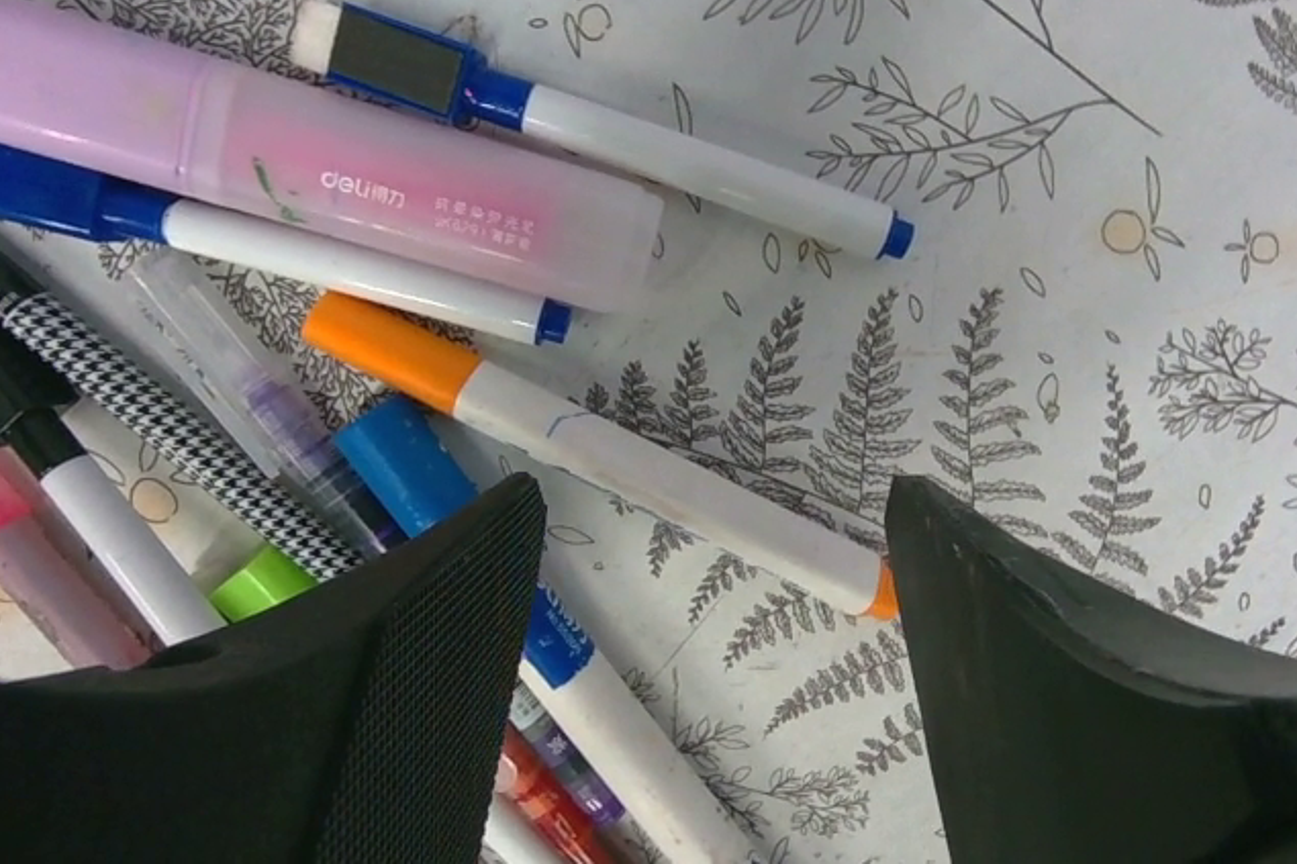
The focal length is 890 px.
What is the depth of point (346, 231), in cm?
15.0
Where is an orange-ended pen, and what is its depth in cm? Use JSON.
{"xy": [352, 327], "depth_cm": 15.8}
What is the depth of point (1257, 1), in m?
0.157
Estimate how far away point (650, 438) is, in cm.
17.3
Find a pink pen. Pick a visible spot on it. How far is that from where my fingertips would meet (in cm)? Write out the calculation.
Where the fingertips would meet: at (714, 492), depth: about 14.9 cm
Pink pen: at (107, 99), depth: about 14.0 cm
Ahead = object depth - fingertip depth = 14.0 - 14.9 = -0.9 cm
Right of the fingertips: about -9.8 cm
Down from the fingertips: about -6.4 cm
Total distance = sqrt(ahead^2 + right^2 + down^2) = sqrt((-0.9)^2 + (-9.8)^2 + (-6.4)^2) = 11.7 cm
